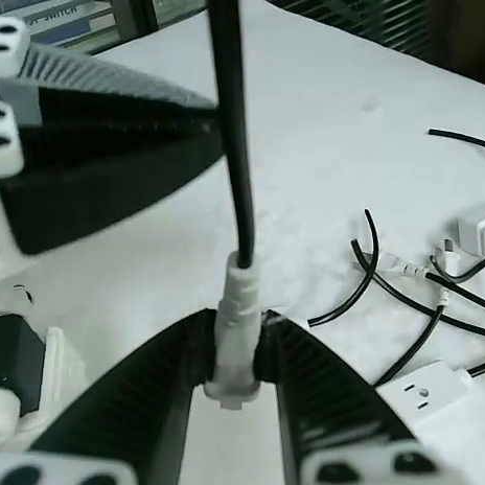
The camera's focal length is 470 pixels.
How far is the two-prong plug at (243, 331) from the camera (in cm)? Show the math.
True size ≈ 1.1 cm
Edges: (215, 327), (259, 334)
Size in the image = √((259 − 215)² + (334 − 327)²) = 45 px
Distance from the camera = focal length × true size ÷ size in the image = 470 × 1.1 ÷ 45 = 11.5 cm
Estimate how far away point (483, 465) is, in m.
0.26
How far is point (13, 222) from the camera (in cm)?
11.0
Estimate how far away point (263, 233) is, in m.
0.39
